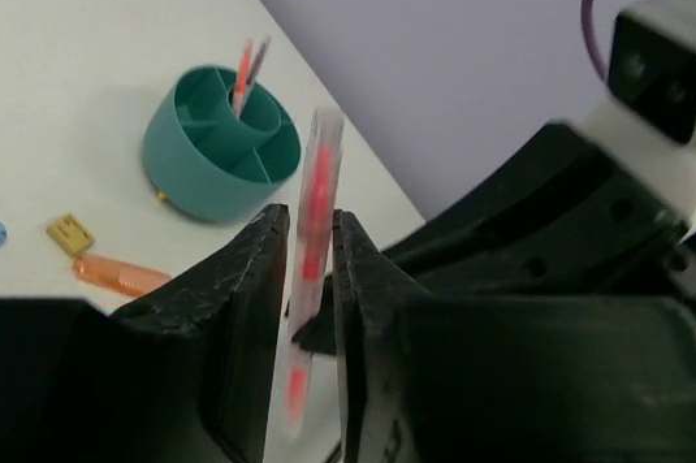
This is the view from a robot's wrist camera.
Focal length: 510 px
The forward distance from the fingertips along the gripper's pointing direction to the tan block seen at (69, 232) is 13.9 centimeters.
The left/right displacement of the tan block seen at (69, 232) relative to the tool tip is 21.0 centimeters left.
